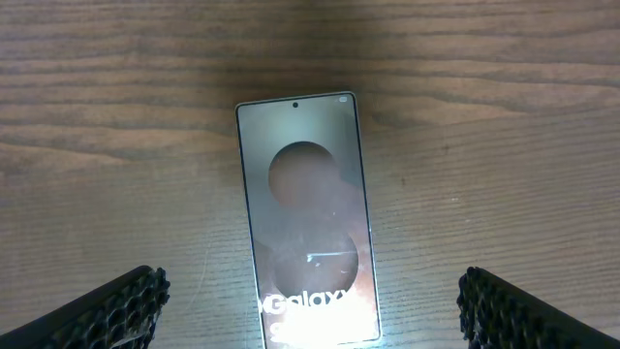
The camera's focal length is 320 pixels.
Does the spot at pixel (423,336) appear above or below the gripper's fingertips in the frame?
below
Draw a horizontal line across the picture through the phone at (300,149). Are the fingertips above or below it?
below
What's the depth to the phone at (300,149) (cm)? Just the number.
19.6
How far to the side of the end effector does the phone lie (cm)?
0.7 left
